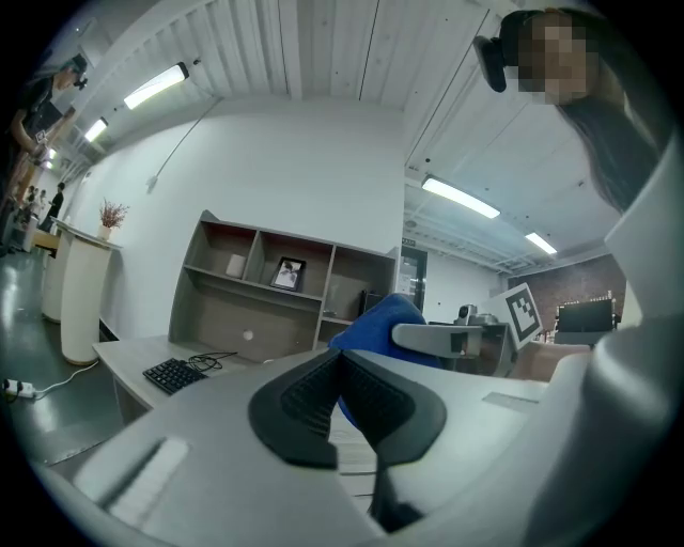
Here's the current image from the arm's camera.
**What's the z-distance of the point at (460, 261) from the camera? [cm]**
About 381.5 cm.

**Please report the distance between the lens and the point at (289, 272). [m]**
About 0.681 m.

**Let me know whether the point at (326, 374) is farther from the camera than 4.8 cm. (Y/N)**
Y.

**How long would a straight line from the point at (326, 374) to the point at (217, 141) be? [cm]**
About 169.3 cm.

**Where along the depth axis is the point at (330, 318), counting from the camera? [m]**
About 0.560 m.

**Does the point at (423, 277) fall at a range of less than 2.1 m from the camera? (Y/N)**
N.

